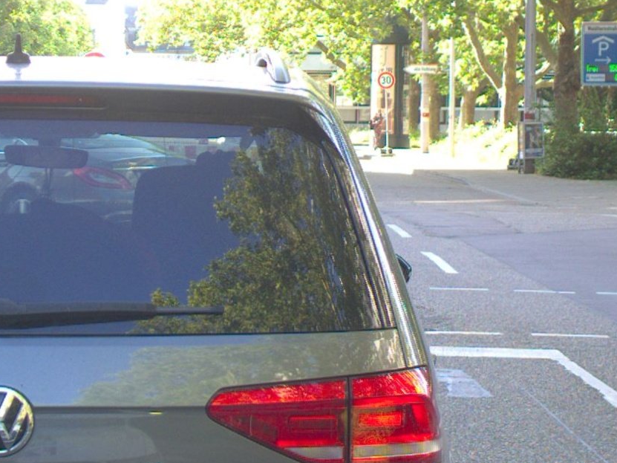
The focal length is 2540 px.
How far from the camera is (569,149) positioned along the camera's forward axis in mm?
62606

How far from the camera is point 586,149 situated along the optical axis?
60332mm

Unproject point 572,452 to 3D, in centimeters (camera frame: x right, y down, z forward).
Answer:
(118, 98, 1153)

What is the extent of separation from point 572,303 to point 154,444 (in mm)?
16155

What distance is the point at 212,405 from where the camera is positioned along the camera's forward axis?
4366 mm

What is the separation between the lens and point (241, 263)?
4.52 m

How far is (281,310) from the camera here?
14.7 ft

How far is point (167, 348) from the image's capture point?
442 cm

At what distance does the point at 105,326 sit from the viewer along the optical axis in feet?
14.8

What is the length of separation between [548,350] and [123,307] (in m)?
12.0

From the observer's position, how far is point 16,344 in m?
4.41

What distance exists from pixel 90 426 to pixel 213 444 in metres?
0.21

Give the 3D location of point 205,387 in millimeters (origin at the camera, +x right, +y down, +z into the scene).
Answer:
(-178, 268, 4419)

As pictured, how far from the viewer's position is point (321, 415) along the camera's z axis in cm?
445

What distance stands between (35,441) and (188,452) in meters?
0.26

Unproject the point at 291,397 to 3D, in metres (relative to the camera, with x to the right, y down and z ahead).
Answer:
(-0.03, 0.28, 4.39)

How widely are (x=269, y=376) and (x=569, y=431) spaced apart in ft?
26.5
